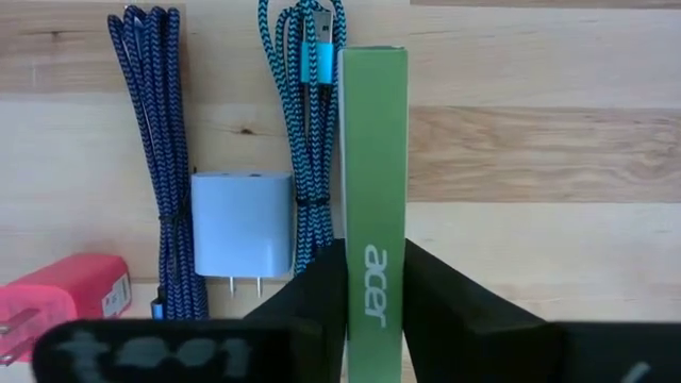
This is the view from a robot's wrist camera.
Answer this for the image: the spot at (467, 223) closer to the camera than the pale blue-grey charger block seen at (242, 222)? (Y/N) N.
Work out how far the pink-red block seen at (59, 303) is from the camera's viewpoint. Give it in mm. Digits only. 138
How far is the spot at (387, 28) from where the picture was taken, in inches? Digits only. 6
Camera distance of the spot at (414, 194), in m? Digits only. 0.17
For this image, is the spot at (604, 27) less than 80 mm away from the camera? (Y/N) N.
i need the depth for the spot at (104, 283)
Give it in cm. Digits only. 16
